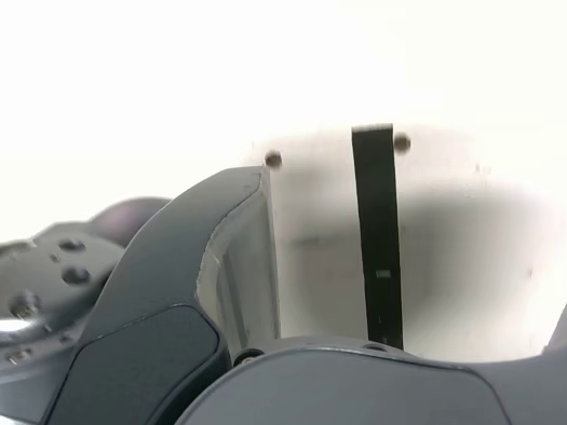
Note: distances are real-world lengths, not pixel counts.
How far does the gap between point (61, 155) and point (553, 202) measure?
260 millimetres

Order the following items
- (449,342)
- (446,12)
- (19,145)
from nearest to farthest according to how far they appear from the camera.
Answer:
(446,12) → (19,145) → (449,342)

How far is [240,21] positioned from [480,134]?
129 millimetres

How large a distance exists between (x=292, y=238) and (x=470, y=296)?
0.343 feet

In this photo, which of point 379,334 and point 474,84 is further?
point 379,334

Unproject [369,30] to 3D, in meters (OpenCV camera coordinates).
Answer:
(0.040, -0.085, 0.197)

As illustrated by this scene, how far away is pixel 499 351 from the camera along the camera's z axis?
250 millimetres

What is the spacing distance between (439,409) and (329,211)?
17.6 cm

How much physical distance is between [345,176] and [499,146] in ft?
0.251

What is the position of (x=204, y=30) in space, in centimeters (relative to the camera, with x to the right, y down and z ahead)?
(-3.8, -8.7, 20.0)

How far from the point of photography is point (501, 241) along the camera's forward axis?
0.746 ft

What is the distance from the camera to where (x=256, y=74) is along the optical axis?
0.205 meters

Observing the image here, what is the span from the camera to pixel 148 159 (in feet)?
0.728

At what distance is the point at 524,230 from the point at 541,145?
4.5cm

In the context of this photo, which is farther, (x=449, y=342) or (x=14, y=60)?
(x=449, y=342)

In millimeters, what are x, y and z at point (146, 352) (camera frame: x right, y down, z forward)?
(-22, 23, 67)

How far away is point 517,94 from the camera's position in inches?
7.99

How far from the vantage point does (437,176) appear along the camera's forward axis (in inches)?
8.57

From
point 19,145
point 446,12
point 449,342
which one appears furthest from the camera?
point 449,342

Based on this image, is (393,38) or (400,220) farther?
(400,220)

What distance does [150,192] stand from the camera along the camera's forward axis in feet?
0.748

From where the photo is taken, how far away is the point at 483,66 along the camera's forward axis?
200 mm

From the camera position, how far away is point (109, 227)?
218 millimetres
